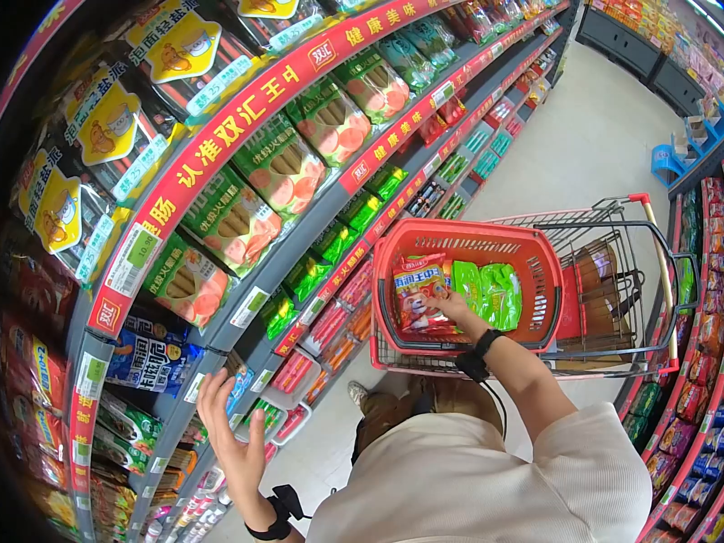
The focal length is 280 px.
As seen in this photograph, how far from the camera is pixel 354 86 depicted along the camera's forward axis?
425mm

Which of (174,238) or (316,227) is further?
(316,227)

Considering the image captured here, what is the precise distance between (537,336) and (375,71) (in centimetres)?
70.8

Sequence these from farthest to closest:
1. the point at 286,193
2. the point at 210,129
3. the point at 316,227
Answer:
1. the point at 316,227
2. the point at 286,193
3. the point at 210,129

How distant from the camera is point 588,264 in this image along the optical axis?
0.61 meters

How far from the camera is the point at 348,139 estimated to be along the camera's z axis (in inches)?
17.38

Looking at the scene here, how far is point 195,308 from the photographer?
1.319ft

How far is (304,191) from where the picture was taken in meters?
0.44

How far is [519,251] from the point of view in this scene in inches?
27.55

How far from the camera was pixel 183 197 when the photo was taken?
0.787 feet

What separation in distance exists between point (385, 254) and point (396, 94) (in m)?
0.36

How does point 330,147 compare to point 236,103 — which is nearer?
point 236,103

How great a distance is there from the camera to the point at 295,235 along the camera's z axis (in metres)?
0.46

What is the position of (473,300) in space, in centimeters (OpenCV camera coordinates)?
(31.9, 8.5, 75.0)

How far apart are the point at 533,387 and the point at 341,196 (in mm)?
442

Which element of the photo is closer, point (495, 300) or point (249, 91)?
point (249, 91)

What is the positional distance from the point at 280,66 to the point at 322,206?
10.40 inches

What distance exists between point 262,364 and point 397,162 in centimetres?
64.1

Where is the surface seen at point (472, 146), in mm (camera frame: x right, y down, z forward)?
(447, -519, 1000)

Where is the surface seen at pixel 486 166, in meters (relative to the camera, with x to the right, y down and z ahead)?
(0.604, -0.520, 1.201)

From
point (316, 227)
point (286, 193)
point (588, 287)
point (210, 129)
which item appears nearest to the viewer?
point (210, 129)

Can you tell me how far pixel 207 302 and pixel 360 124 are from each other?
0.40 metres

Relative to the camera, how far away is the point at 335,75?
0.41 m
